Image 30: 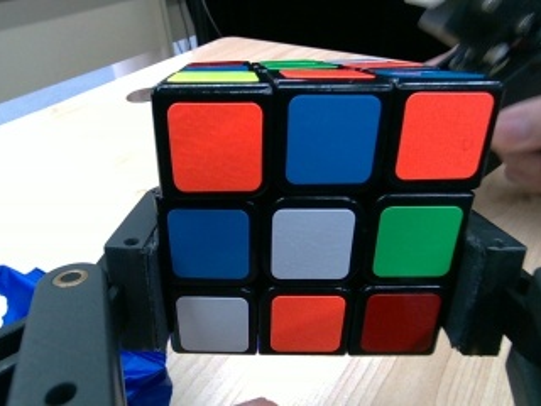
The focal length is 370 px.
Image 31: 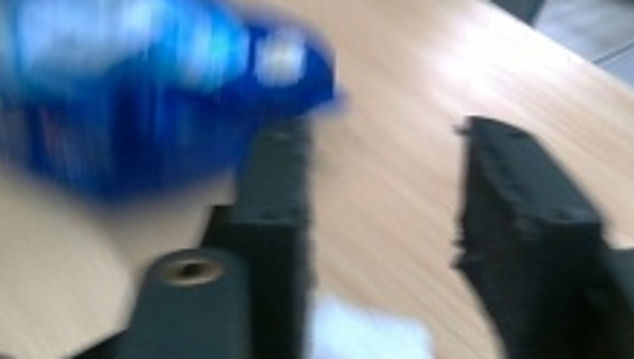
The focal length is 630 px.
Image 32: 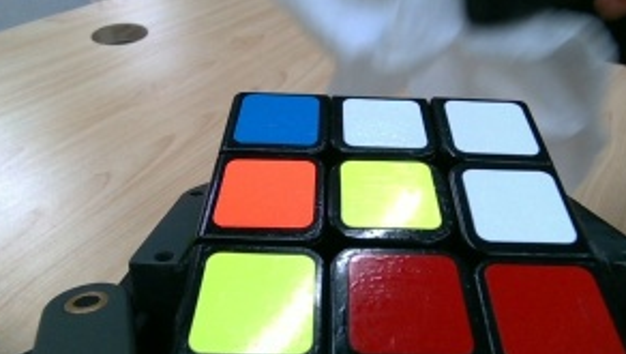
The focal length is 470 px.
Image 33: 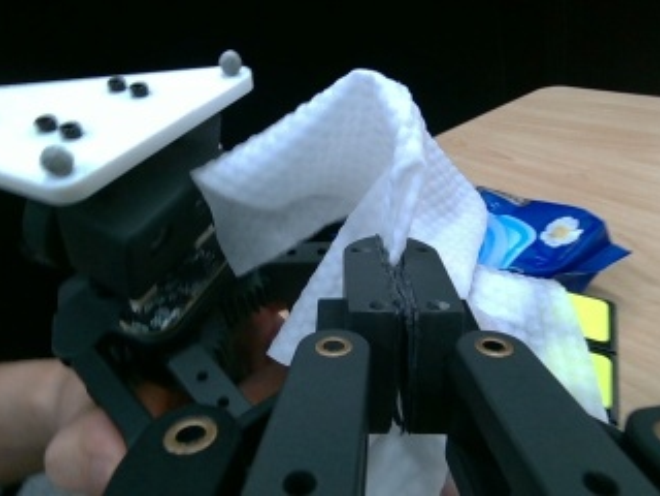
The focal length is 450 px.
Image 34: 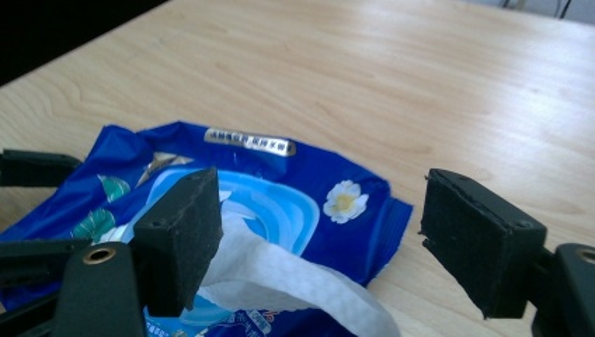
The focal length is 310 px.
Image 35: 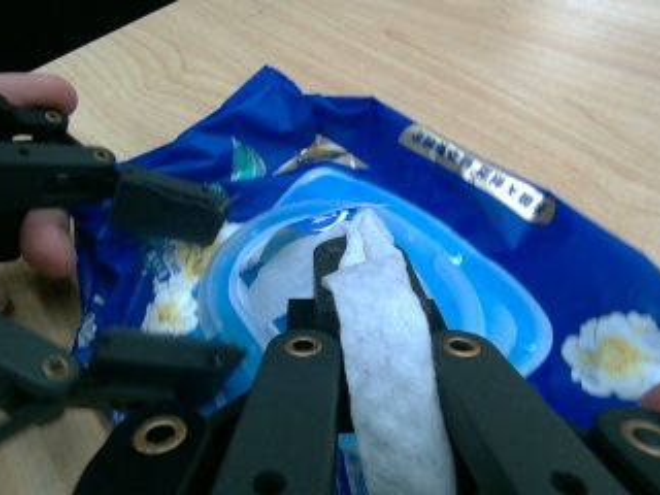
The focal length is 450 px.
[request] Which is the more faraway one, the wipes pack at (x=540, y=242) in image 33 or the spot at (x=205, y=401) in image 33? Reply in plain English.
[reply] Of the wipes pack at (x=540, y=242) in image 33 and the spot at (x=205, y=401) in image 33, the one with the larger depth is the wipes pack at (x=540, y=242) in image 33.
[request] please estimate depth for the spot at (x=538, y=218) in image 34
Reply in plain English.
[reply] From where the picture was taken, the spot at (x=538, y=218) in image 34 is about 18.2 cm away.
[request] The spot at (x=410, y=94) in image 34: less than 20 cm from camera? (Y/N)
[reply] N
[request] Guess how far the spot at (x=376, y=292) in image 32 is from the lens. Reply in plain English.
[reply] The camera's distance to the spot at (x=376, y=292) in image 32 comes out to 6.5 cm.
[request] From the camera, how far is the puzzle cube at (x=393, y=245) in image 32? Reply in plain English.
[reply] The puzzle cube at (x=393, y=245) in image 32 is at a depth of 7.2 cm.
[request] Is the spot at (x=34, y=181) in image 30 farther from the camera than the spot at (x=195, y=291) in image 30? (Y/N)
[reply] Y
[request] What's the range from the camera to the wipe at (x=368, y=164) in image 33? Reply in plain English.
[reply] The camera is separated from the wipe at (x=368, y=164) in image 33 by 12.0 cm.
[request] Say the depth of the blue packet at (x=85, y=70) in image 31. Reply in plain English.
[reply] The blue packet at (x=85, y=70) in image 31 lies at roughly 24.0 cm from the camera.
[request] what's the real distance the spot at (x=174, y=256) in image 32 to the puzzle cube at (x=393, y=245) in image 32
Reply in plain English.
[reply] In the real scene, the spot at (x=174, y=256) in image 32 and the puzzle cube at (x=393, y=245) in image 32 are separated by 3.5 cm, point to point.
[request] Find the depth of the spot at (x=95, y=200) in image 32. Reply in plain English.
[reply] From the lens, the spot at (x=95, y=200) in image 32 is about 26.0 cm away.
